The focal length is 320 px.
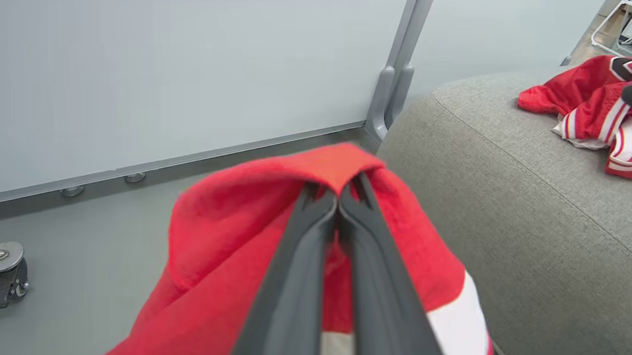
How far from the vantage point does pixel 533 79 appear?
0.520 m

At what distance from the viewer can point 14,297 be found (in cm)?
44.9

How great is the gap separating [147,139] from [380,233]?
58.1 cm

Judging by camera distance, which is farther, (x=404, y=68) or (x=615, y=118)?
(x=404, y=68)

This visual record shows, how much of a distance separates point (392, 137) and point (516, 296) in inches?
10.95

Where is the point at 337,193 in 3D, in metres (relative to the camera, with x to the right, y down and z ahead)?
(0.006, 0.004, 0.083)

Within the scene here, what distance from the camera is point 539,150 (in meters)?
0.383

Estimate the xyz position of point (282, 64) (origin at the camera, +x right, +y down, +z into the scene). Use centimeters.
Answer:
(-6.3, -21.4, 59.1)

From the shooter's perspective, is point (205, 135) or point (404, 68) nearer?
point (205, 135)

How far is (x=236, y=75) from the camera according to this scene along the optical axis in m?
0.562

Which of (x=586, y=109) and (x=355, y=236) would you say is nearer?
(x=355, y=236)

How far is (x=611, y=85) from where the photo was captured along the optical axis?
0.350 meters

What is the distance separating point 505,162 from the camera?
388 millimetres

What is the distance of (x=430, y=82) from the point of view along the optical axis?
2.834ft

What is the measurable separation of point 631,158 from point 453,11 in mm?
537

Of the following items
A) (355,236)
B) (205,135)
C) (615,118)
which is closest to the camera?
(355,236)

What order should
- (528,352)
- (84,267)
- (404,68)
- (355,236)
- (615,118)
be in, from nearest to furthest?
(355,236) < (615,118) < (528,352) < (84,267) < (404,68)

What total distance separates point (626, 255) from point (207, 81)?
0.599 meters

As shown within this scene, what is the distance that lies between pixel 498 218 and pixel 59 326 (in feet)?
1.964

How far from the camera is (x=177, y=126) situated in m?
0.573

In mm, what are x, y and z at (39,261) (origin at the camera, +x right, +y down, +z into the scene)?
(-429, 132, 513)

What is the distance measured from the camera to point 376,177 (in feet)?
0.336

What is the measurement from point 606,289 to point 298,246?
15.48 inches
